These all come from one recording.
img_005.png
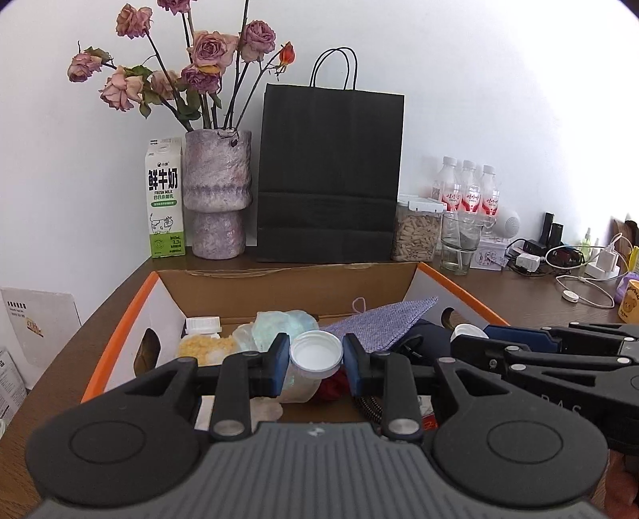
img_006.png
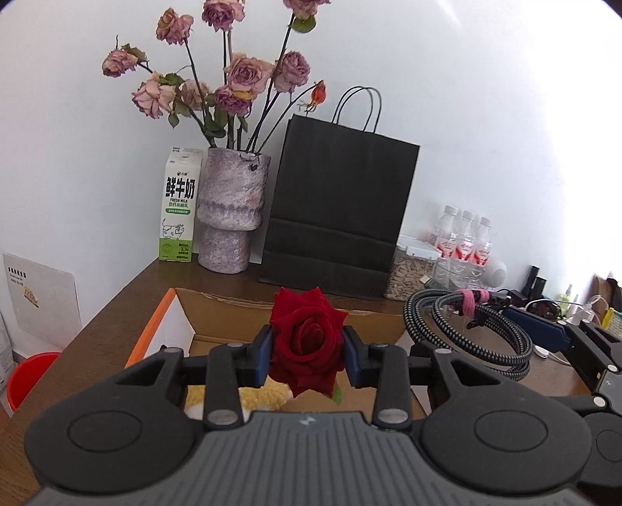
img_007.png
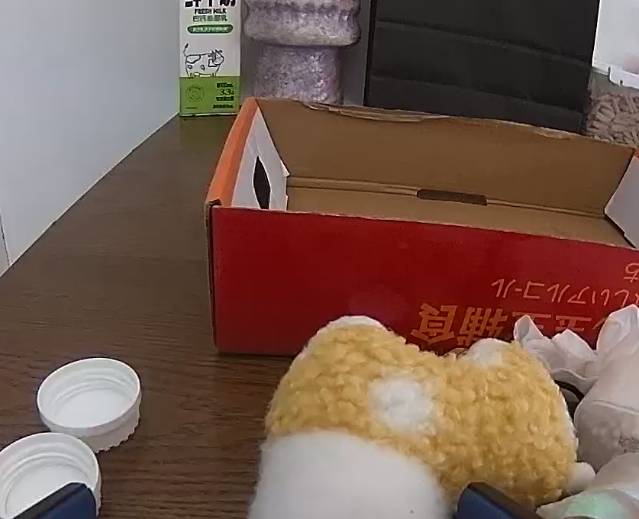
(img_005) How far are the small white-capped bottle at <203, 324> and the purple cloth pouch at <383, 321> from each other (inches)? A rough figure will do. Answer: Going straight from the small white-capped bottle at <203, 324> to the purple cloth pouch at <383, 321> covers 7 inches.
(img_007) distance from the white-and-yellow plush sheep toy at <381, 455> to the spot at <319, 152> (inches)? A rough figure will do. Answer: The estimated distance from the spot at <319, 152> to the white-and-yellow plush sheep toy at <381, 455> is 13 inches.
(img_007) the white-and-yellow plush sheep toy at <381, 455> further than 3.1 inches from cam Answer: yes
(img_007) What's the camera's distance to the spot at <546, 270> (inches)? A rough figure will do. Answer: Along the camera's viewing axis, the spot at <546, 270> is 9 inches out.
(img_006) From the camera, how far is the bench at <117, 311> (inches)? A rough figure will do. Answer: Looking through the camera, the bench at <117, 311> is about 14 inches away.
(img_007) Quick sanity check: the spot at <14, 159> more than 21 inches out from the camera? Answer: yes
